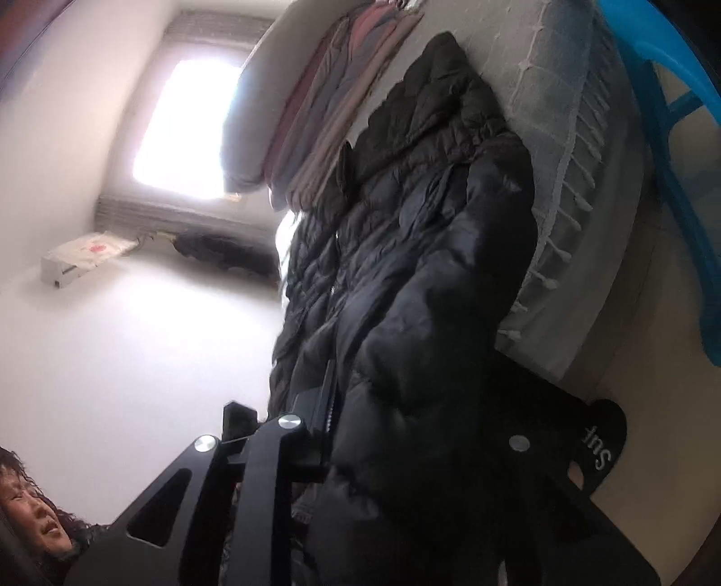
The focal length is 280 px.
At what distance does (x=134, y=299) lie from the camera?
1491 mm

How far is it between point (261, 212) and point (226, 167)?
1.509 meters

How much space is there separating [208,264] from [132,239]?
0.889 metres

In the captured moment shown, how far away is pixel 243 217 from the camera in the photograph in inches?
88.01

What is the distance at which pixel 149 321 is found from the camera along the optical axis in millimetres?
1430

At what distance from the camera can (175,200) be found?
2.025 metres

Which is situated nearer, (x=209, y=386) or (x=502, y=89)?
(x=502, y=89)

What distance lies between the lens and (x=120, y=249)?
1.726 meters

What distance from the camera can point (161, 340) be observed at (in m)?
1.376

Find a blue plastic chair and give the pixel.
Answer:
(656, 112)

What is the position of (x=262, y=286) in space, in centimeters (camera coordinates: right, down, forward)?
(-87.9, -10.6, 249.7)

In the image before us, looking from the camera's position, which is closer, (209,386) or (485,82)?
(485,82)

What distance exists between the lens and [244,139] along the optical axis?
2.501 feet

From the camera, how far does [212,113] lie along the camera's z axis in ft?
5.729

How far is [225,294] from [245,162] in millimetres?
1565

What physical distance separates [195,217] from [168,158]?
0.631 metres

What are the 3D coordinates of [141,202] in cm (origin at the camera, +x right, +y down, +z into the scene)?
(-200.7, -90.0, 191.4)

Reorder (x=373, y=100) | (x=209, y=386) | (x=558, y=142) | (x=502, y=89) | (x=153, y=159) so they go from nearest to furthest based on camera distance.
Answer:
1. (x=558, y=142)
2. (x=502, y=89)
3. (x=373, y=100)
4. (x=209, y=386)
5. (x=153, y=159)
